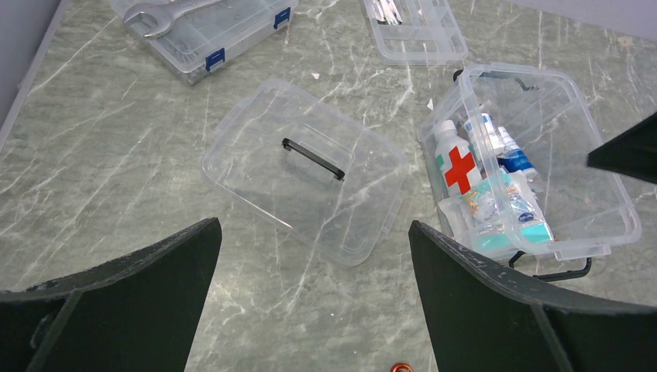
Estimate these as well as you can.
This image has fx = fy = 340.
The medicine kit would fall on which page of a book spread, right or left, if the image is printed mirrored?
Left.

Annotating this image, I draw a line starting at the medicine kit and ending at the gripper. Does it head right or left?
Left.

